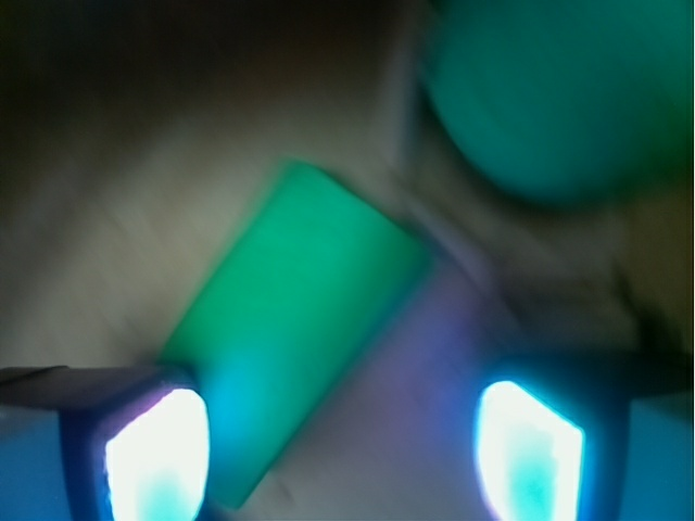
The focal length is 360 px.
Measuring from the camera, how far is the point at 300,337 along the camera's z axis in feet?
0.248

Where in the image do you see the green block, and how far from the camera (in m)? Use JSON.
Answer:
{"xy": [292, 325], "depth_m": 0.076}

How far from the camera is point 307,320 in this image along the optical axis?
0.247ft

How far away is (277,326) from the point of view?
2.99 inches

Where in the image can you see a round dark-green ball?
[543,98]

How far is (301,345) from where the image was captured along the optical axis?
0.075 metres

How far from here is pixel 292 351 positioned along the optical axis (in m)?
0.076
